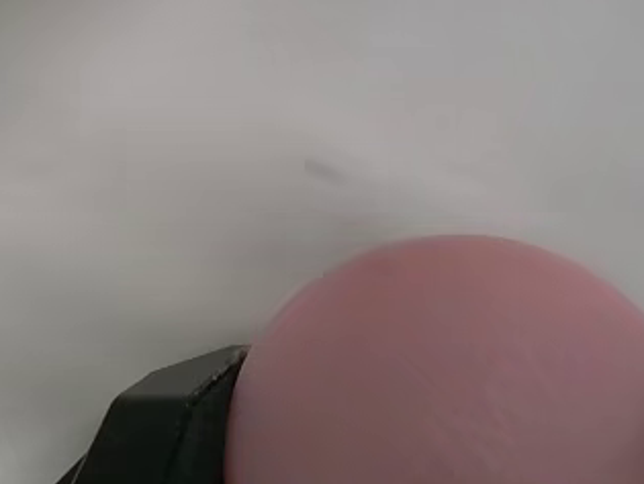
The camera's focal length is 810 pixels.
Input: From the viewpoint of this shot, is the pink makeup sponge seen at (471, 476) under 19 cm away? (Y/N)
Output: Y
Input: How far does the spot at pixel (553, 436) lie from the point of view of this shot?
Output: 7.7 cm
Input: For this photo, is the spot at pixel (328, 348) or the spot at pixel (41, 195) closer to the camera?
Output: the spot at pixel (328, 348)
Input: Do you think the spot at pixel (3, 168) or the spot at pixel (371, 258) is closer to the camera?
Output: the spot at pixel (371, 258)
